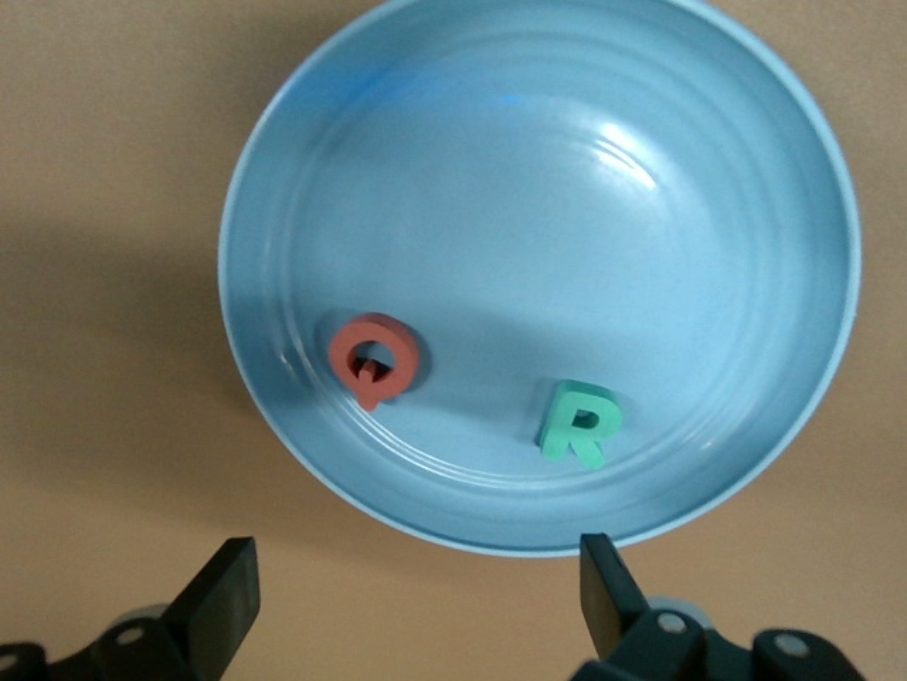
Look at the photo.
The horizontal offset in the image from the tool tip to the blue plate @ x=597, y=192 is fifty-six millimetres right.
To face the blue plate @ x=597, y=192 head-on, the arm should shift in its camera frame up.
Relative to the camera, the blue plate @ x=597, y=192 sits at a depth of one hundred seventy-four millimetres.
